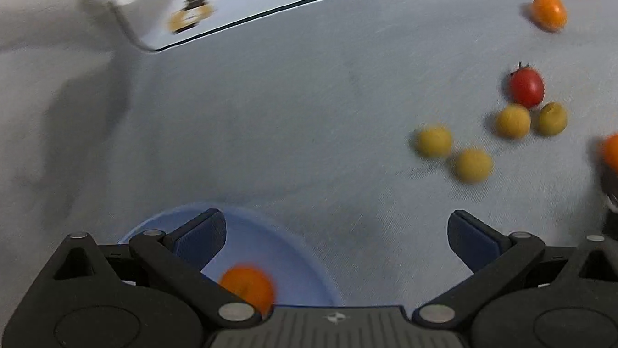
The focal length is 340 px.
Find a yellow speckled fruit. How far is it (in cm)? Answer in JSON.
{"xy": [475, 166], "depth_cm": 23.0}
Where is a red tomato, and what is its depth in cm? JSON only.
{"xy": [526, 83], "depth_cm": 24.7}
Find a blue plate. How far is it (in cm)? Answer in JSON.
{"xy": [301, 280], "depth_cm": 19.6}
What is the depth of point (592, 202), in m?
0.21
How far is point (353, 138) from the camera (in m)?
0.26
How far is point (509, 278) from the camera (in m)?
0.07
